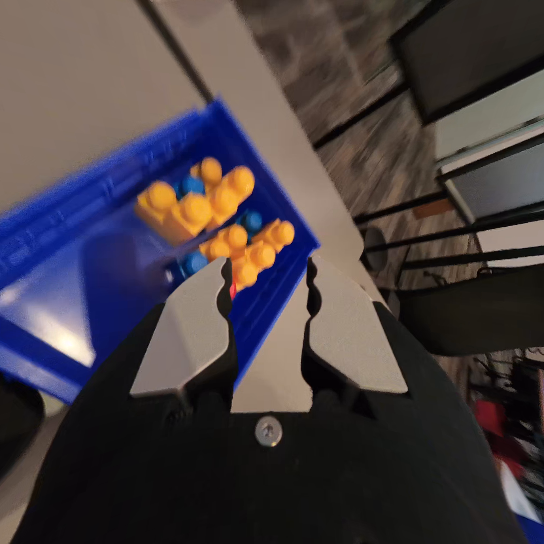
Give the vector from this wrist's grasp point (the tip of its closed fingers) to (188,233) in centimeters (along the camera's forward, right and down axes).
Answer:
(9.7, -8.8, -3.4)

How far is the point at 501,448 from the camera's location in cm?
335.6

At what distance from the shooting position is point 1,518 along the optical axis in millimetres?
194

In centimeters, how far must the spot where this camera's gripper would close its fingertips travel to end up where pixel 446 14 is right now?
73.0

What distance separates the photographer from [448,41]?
1.676 feet

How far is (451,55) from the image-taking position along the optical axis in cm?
52.8

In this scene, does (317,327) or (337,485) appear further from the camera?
(317,327)

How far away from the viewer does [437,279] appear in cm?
267.1

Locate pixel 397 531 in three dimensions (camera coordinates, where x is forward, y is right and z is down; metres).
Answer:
(0.038, 0.021, 0.043)

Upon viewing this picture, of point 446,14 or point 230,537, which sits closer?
point 230,537

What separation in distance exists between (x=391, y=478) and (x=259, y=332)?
0.223 meters

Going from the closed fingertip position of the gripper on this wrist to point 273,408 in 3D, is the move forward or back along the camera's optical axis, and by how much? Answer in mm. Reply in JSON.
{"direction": "forward", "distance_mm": 228}

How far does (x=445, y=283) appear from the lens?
277.6cm

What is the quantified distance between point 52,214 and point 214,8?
1.413 feet

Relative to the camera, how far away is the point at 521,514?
1.076m

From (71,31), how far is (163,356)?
1.272 feet

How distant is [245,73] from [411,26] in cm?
43.3

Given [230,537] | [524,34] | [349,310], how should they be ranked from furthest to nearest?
1. [524,34]
2. [349,310]
3. [230,537]

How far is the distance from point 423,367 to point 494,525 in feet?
0.106

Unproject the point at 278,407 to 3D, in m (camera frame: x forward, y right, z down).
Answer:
(0.380, 0.011, 0.225)

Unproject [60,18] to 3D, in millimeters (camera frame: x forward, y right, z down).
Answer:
(245, -227, -272)

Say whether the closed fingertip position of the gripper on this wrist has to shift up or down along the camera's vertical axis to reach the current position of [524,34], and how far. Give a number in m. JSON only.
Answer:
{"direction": "up", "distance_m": 0.474}

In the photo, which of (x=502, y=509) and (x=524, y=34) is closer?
(x=502, y=509)

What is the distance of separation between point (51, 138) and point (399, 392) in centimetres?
35.5

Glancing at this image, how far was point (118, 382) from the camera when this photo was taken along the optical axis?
64 mm

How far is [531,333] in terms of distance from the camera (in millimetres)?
881

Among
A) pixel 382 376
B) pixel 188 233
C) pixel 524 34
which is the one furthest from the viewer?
pixel 524 34
